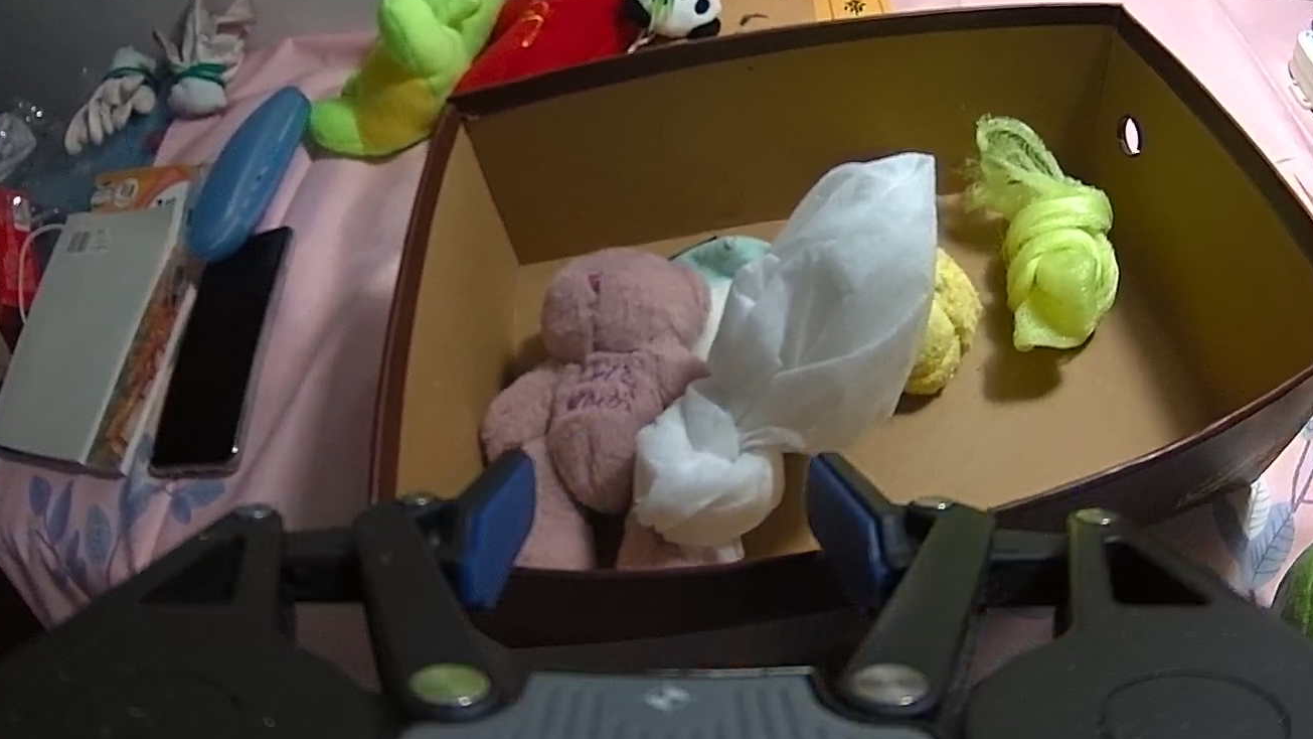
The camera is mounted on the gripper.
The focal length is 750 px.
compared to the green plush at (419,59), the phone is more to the left in this shot.
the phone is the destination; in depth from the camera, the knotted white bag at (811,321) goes farther
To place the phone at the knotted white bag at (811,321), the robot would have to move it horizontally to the right in the image.
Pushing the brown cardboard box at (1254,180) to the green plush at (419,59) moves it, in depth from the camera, farther
